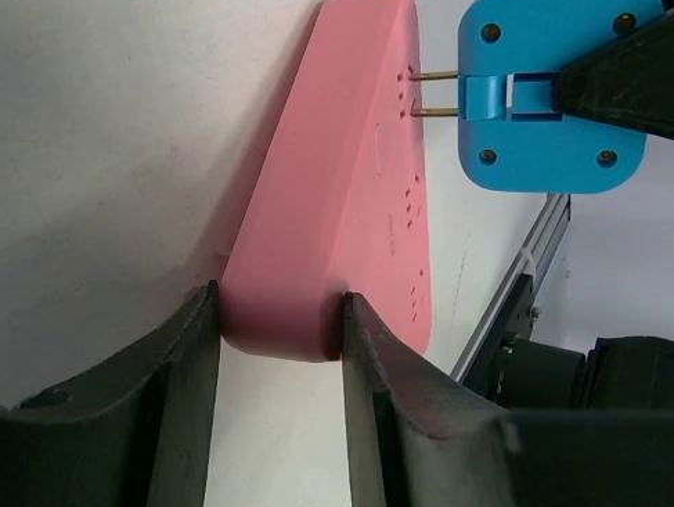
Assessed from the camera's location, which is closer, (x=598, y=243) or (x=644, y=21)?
(x=644, y=21)

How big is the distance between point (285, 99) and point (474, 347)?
0.939 ft

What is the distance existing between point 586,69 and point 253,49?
100 millimetres

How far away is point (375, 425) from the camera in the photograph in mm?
76

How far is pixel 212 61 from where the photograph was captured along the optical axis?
0.158 meters

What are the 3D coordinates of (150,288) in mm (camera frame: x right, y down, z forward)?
(-53, 10, 151)

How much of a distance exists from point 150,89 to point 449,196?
22.5 centimetres

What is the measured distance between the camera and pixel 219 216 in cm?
16.9

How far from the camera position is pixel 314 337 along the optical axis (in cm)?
13.6

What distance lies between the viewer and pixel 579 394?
1.306 feet

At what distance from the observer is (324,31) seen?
18.2cm

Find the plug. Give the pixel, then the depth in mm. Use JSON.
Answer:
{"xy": [550, 83], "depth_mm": 166}

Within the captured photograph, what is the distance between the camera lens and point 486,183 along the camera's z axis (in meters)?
0.187

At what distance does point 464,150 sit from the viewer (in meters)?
0.185

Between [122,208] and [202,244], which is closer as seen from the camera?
[122,208]

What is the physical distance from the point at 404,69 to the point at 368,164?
0.049 meters

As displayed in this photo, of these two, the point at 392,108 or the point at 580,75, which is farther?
the point at 392,108

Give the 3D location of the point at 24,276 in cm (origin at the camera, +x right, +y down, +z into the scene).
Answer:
(-7.2, 0.5, 11.9)
